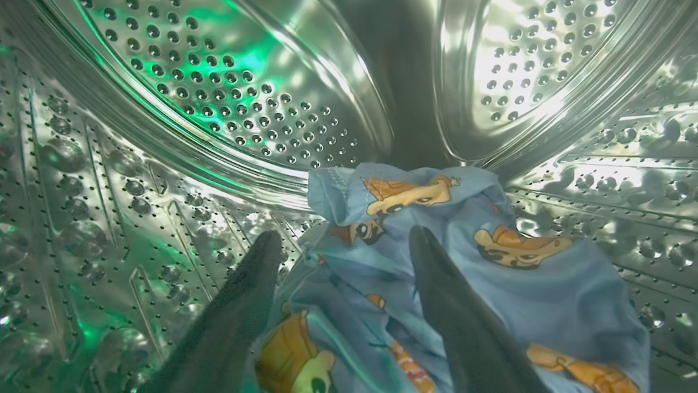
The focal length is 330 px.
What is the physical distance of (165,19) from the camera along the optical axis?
24.9cm

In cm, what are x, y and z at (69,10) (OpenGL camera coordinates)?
(-21.5, 14.3, -23.4)

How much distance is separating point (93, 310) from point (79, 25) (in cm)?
21.6

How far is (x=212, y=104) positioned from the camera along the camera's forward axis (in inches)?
11.78

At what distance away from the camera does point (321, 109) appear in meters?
0.309

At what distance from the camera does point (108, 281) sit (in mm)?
218

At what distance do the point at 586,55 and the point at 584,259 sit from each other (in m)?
0.213

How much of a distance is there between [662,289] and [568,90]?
17.9 cm

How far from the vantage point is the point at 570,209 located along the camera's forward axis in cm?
27.1

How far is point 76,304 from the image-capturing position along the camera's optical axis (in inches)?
7.79

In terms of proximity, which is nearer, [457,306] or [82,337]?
[457,306]

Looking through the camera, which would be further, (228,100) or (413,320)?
(228,100)

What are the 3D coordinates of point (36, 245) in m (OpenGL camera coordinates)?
(-0.189, -0.030, -0.194)

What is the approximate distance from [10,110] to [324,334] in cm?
25.1

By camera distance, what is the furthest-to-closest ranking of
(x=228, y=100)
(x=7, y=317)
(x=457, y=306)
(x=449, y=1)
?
(x=228, y=100) > (x=449, y=1) > (x=7, y=317) > (x=457, y=306)

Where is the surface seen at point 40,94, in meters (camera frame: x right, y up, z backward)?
(-0.225, 0.074, -0.227)

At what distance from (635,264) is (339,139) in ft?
0.843

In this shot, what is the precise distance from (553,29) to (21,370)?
0.417m

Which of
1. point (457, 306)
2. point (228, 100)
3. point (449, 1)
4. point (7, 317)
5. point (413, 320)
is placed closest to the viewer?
point (457, 306)

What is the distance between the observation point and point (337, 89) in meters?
0.292

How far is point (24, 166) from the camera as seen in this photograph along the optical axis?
8.00 inches

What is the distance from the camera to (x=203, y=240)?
0.912 ft

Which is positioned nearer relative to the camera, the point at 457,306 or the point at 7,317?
the point at 457,306
